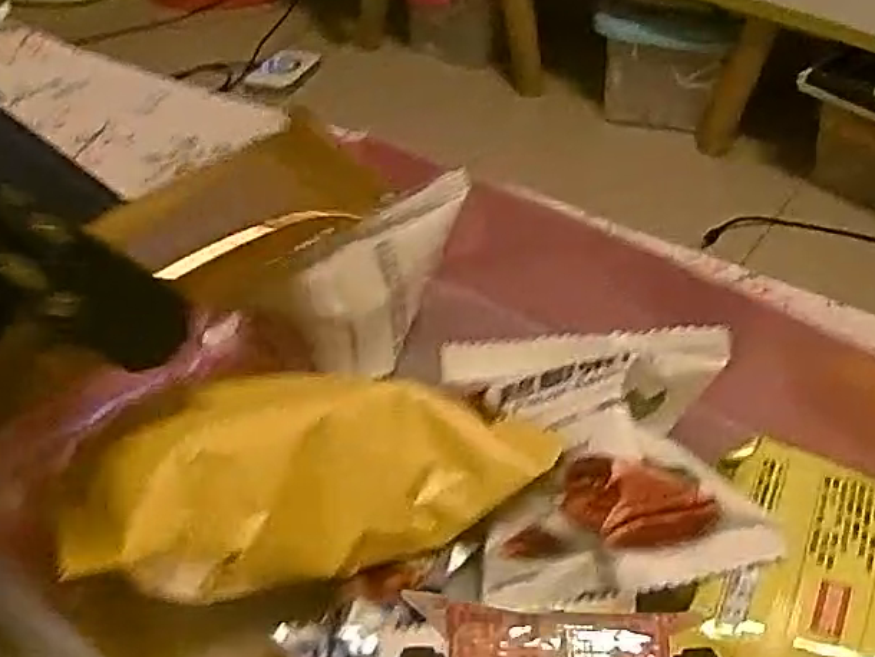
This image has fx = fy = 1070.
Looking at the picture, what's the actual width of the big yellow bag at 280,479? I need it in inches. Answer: 1.8 inches
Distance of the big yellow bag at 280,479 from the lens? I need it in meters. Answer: 0.221 meters
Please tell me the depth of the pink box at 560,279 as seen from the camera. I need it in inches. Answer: 13.3 inches
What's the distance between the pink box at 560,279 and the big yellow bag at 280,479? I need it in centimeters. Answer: 14.4 centimeters
